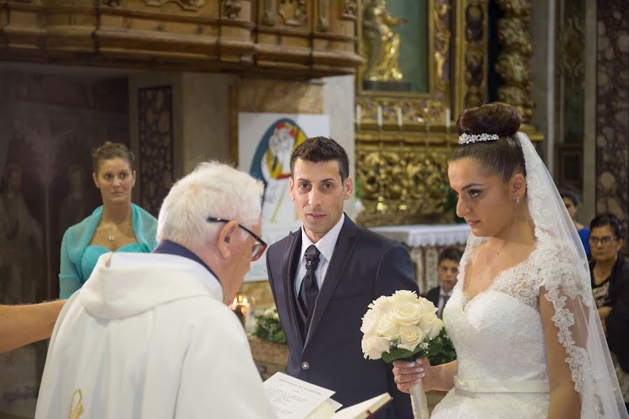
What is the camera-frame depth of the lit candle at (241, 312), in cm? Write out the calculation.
Opposite edges: (248, 296), (242, 324)
True size parallel to the image plane ≈ 14.0 cm
Size in the image = √((248 − 242)² + (324 − 296)²) = 29 px
Focal length ≈ 850 px
Distance from the camera = focal length × true size / size in the image = 850 × 14.0 / 29 = 410.3 cm
